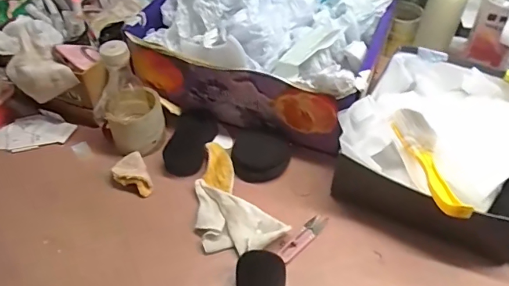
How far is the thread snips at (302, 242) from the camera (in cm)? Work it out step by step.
Edges: (325, 216), (282, 259)
Physical span: about 8.7 cm
Apparent span = sqrt((325 - 282)^2 + (259 - 216)^2) = 61 px
Focal length: about 450 px
Distance = focal length * physical span / apparent span = 450 * 8.7 / 61 = 64.2 cm
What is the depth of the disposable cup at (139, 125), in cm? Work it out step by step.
Edges: (142, 87), (142, 154)
Physical span: about 11.1 cm
Apparent span = 154 - 87 = 67 px
Distance = focal length * physical span / apparent span = 450 * 11.1 / 67 = 74.6 cm
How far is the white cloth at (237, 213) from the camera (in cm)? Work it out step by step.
Edges: (194, 181), (290, 229)
Physical span: about 15.4 cm
Apparent span = sqrt((290 - 194)^2 + (229 - 181)^2) = 107 px
Distance = focal length * physical span / apparent span = 450 * 15.4 / 107 = 64.8 cm
